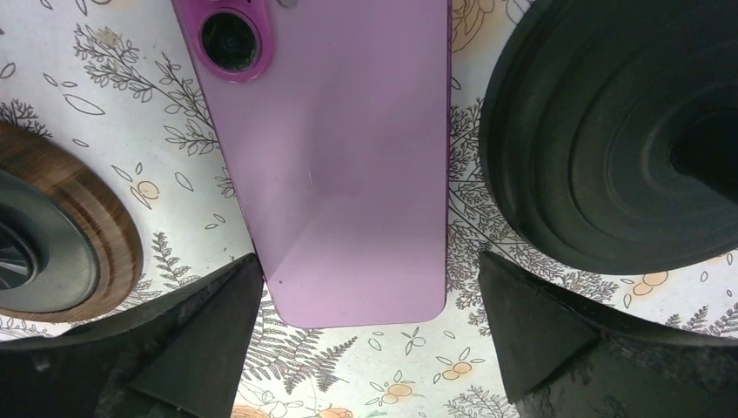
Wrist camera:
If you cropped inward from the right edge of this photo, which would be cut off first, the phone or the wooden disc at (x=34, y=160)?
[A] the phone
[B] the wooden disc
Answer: [A]
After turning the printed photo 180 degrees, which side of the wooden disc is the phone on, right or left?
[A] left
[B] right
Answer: [A]
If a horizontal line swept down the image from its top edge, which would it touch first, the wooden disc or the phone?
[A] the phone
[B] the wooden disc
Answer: [A]
